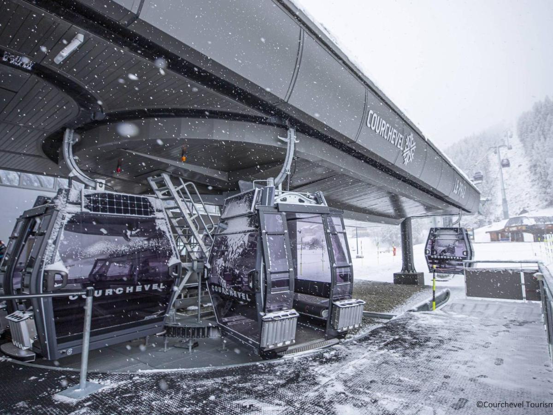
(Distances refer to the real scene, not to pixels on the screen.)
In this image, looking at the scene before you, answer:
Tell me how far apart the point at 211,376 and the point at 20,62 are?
5131 mm

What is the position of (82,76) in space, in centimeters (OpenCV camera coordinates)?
(-303, -205, 465)

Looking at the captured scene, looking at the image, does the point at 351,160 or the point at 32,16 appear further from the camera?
the point at 351,160

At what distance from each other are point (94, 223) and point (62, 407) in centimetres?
263

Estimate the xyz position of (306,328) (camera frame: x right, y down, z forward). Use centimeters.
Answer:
(63, 256, 629)

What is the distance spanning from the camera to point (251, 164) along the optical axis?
8.10 m

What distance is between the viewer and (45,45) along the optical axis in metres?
3.87

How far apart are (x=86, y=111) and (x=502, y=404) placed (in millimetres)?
7635

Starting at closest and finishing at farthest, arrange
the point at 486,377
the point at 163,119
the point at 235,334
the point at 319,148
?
the point at 486,377 → the point at 235,334 → the point at 163,119 → the point at 319,148

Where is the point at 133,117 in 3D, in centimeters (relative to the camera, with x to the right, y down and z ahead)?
(-296, -186, 614)

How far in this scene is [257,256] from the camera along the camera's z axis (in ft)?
14.5

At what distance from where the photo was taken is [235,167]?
8.50 m

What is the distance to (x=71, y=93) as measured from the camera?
5.21 m

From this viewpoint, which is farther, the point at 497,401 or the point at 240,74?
the point at 240,74

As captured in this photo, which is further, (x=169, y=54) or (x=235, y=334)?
(x=235, y=334)

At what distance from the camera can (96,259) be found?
464cm

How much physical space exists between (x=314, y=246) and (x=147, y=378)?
19.3 ft

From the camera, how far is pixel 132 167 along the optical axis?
8.24m

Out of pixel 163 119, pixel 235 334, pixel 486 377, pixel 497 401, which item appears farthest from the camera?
pixel 163 119

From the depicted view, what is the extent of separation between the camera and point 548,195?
7456cm

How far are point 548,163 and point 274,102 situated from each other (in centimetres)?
10468

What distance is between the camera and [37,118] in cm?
618

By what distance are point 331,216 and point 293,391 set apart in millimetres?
3324
